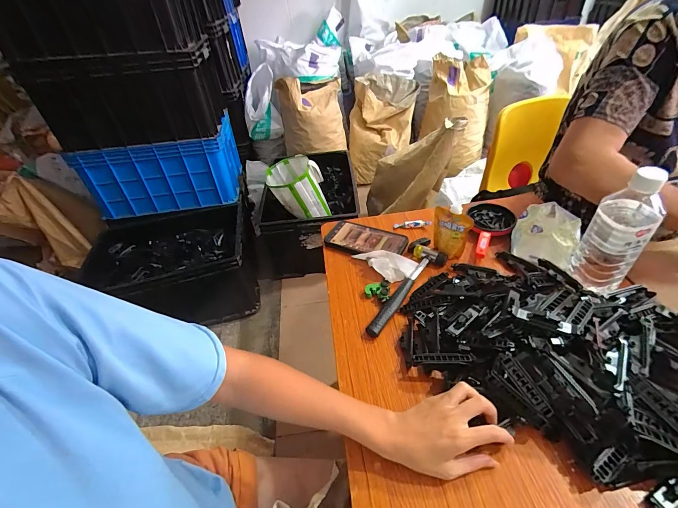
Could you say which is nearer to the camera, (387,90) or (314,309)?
(314,309)

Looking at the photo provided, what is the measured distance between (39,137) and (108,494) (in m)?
2.57

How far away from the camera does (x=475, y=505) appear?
342 millimetres

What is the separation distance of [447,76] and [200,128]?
134.0 centimetres

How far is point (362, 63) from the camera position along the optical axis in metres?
2.07

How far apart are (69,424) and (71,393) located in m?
0.02

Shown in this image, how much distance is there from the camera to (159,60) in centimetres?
114.1

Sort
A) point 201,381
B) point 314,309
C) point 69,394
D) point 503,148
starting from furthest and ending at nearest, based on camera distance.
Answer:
point 314,309 → point 503,148 → point 201,381 → point 69,394

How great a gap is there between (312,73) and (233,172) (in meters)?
0.99

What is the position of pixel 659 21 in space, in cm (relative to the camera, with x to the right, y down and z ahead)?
(49.9, -36.3, 50.4)

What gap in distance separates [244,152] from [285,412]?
215.2 cm

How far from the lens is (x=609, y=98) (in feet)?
1.75

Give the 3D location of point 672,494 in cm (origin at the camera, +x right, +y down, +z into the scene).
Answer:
(34.0, 24.5, 33.0)

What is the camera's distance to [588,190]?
0.56 metres

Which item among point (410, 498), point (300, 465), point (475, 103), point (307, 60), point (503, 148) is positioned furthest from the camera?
point (307, 60)

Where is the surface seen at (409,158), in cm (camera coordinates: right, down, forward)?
(31.3, -42.8, 144.7)

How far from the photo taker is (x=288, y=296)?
1.46 m

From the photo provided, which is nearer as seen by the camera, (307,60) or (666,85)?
(666,85)

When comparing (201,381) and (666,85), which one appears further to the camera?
(666,85)

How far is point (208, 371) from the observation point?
0.32 m

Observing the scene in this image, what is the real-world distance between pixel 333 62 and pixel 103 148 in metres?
1.55

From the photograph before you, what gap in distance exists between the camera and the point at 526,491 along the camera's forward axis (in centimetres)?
35.0

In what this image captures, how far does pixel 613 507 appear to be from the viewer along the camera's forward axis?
1.089ft
